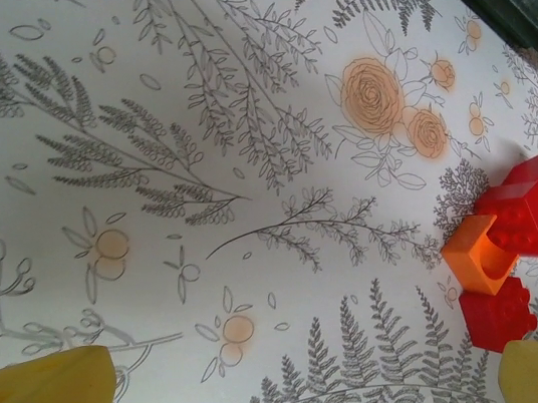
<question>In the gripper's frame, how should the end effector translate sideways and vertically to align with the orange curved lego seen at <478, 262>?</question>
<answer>Move the gripper 91 mm right and 37 mm down.</answer>
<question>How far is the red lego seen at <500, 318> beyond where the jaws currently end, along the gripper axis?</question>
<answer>That'd be 93 mm.</answer>
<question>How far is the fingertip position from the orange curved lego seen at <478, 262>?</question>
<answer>Close to 142 mm.</answer>
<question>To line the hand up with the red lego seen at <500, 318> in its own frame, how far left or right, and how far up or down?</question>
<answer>The alignment correction needed for the red lego seen at <500, 318> in the gripper's frame is 104 mm right and 66 mm down.</answer>
